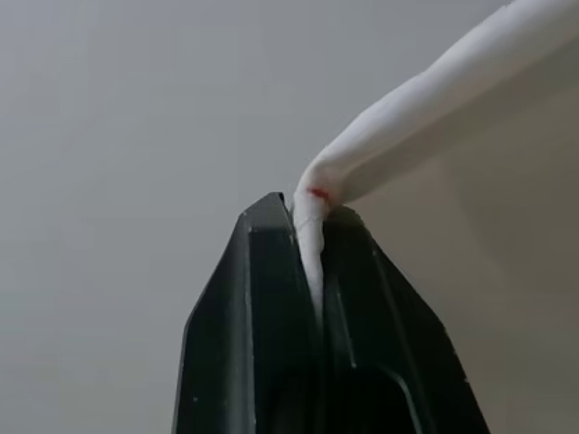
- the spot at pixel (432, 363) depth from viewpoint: 64 millimeters
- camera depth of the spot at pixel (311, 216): 79 millimeters
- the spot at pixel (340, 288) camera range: 70 millimeters
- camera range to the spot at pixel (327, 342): 66 millimeters
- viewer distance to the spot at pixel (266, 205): 81 millimeters
